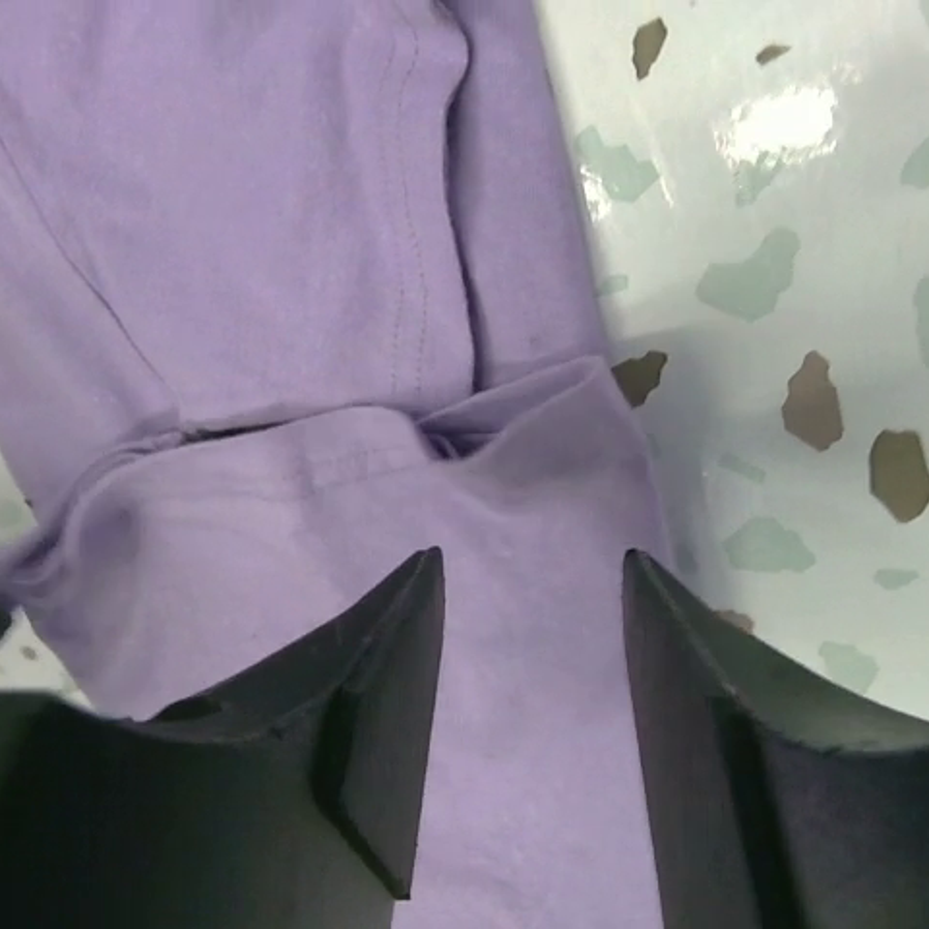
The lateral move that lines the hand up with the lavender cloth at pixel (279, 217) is 2.5 in to the left.
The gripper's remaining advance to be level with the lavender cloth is 3.6 in.
